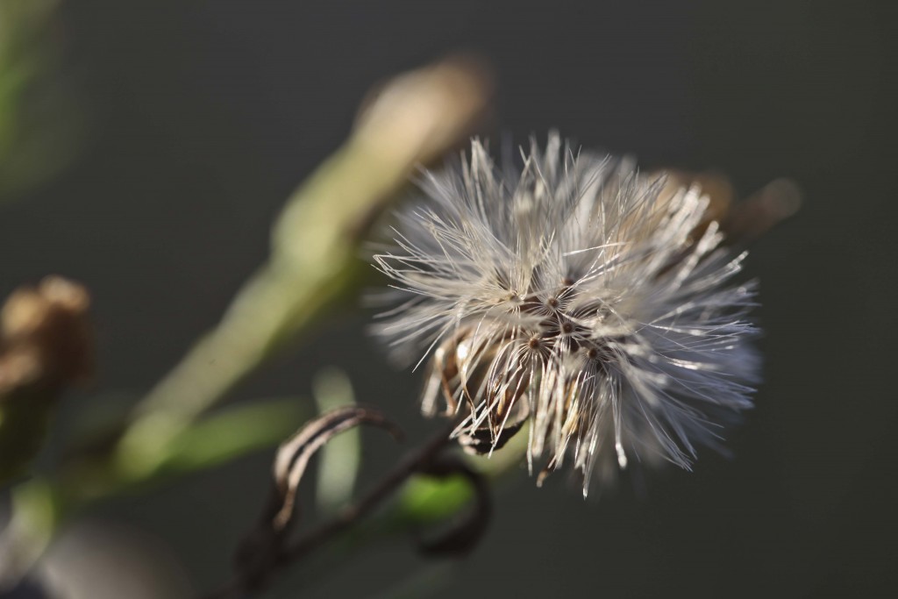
Any idea how wide the blurred foreground branch seen at column 312, row 246 is?
0.4 centimetres
The dandelion-like seed head seen at column 571, row 310 width?
1.4 centimetres
Please estimate the real-world length of the blurred foreground branch seen at column 312, row 246, taking its longest visible dimension.
A) 4.5 centimetres B) 2.5 centimetres C) 1.4 centimetres D) 8.1 centimetres
B
